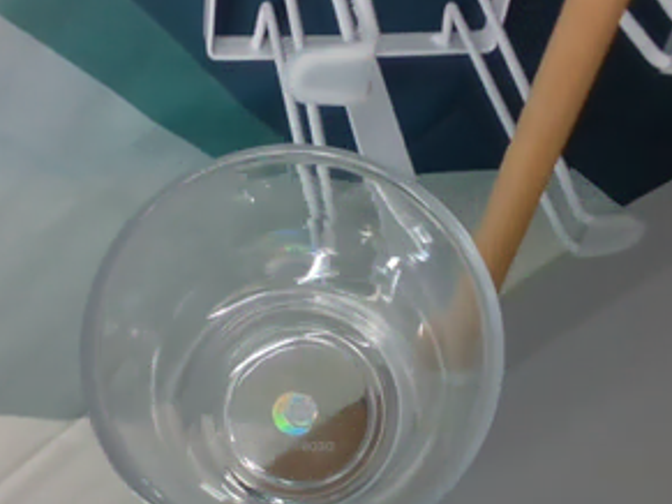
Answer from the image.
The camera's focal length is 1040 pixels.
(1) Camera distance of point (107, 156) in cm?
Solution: 50.0 cm.
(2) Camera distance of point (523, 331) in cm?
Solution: 85.6 cm.
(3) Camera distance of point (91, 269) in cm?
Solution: 56.1 cm.
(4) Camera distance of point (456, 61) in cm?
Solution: 49.6 cm.
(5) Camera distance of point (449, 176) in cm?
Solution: 56.5 cm.
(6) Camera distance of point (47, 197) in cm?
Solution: 51.3 cm.
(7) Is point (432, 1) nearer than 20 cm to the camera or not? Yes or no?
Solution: No.
